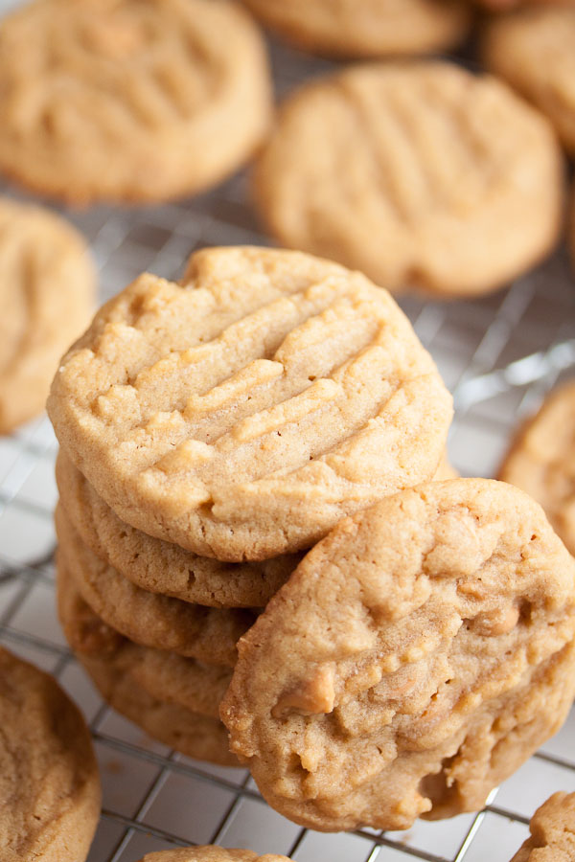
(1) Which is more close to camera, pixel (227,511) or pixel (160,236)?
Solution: pixel (227,511)
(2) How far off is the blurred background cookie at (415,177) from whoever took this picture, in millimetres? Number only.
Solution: 340
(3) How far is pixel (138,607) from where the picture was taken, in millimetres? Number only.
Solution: 231
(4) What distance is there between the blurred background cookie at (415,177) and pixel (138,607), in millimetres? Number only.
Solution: 153
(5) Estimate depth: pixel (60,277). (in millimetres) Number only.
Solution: 330
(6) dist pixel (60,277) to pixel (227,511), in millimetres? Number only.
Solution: 136
